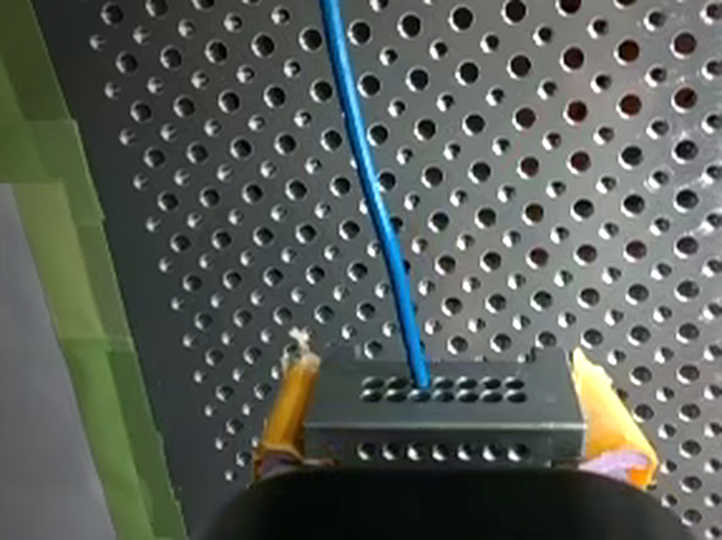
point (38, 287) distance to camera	38 centimetres
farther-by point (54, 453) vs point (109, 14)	11 centimetres
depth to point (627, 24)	27 centimetres
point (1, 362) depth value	41 centimetres
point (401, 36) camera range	29 centimetres
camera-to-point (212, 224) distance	35 centimetres
